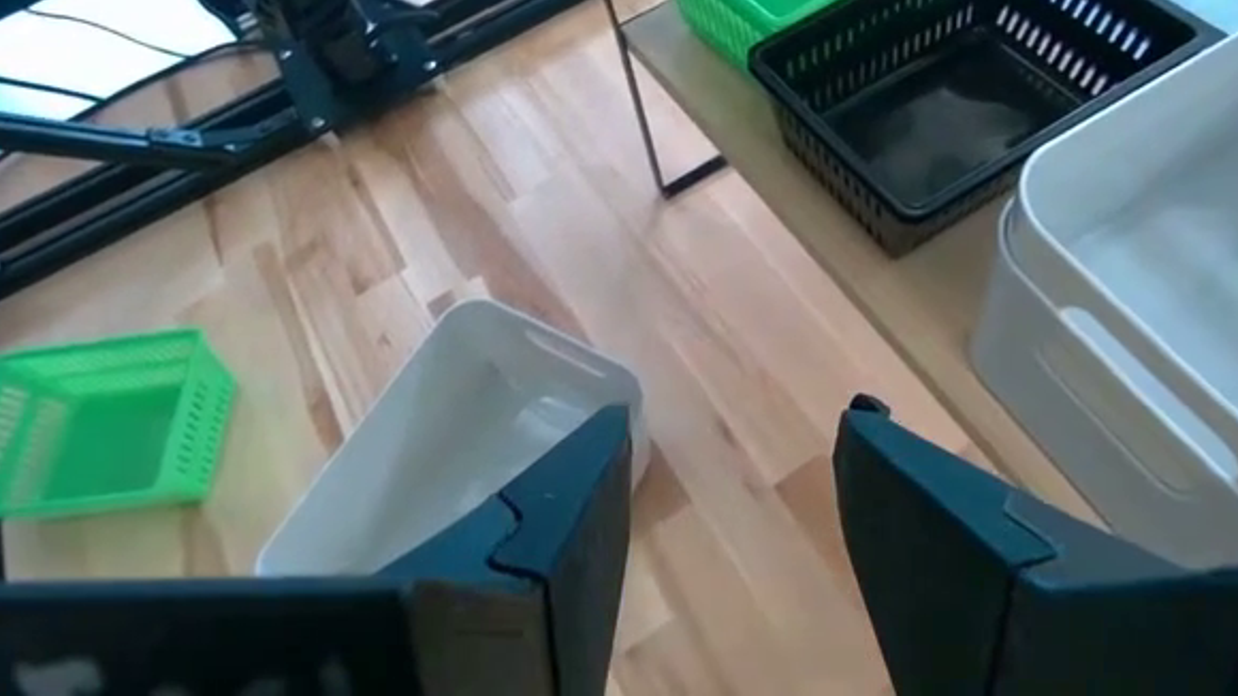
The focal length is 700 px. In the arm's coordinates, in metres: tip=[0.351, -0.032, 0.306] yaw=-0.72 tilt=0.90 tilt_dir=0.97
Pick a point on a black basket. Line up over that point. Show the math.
Black basket: pixel (980, 52)
Spot straight below the gripper: (781, 640)
Error right in the image ≈ 0.129 m
Error up in the image ≈ 0.266 m
Image right, in the arm's axes = (cos(yaw), sin(yaw)) = (cos(-0.72), sin(-0.72)) = (0.752, -0.659)
Image up, in the arm's axes = (-sin(yaw), cos(yaw)) = (0.659, 0.752)
Move = error right × image right + error up × image up = 0.129 × (0.752, -0.659) + 0.266 × (0.659, 0.752) = (0.272, 0.115) m
New position = tip + move = (0.351, -0.032) + (0.272, 0.115) = (0.623, 0.083) m
Distance to move = √(0.272² + 0.115²) = 0.295 m
Lined up to begin with (within 0.02 m)? 0.295 ≥ 0.02, so no
